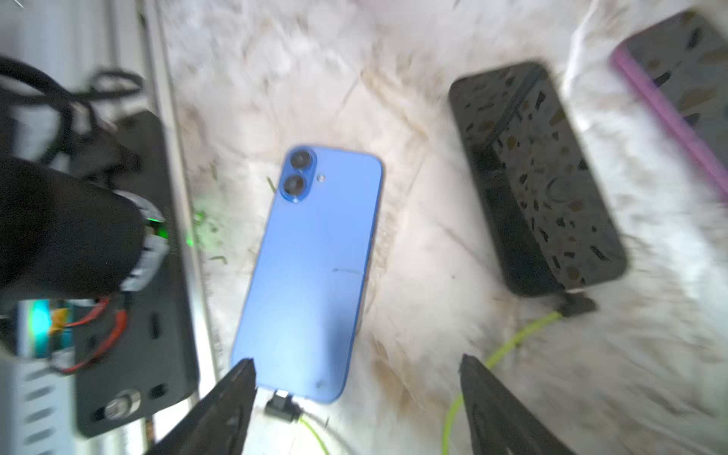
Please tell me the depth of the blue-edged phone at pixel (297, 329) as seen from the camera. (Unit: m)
0.156 m
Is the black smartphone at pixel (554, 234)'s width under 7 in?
yep
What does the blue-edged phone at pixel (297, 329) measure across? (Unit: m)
0.070 m
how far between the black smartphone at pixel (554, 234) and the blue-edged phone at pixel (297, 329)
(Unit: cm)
16.6 cm
